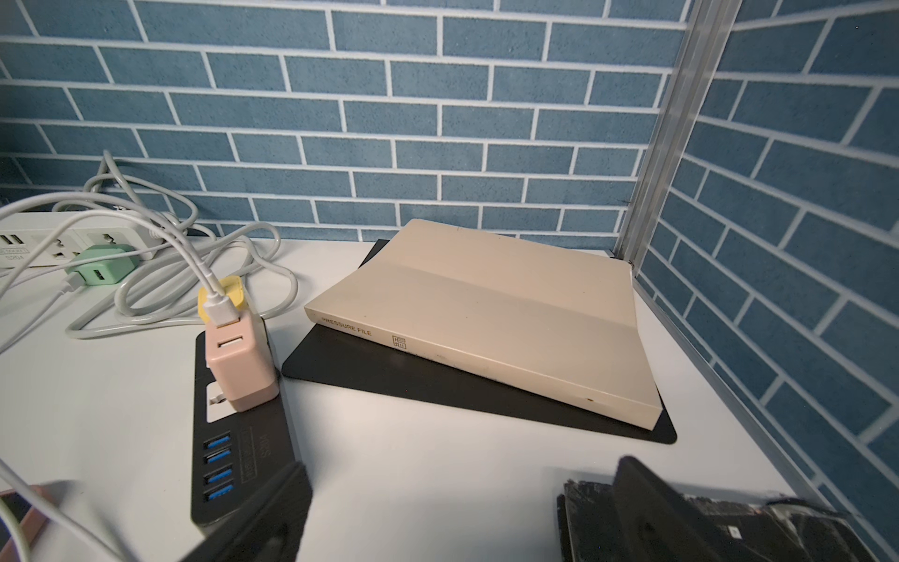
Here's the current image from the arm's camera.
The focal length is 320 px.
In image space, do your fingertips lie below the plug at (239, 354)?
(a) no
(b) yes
b
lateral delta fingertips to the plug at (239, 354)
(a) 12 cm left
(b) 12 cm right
a
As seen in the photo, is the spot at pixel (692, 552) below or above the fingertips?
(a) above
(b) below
b
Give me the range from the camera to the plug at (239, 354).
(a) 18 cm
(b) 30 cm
a
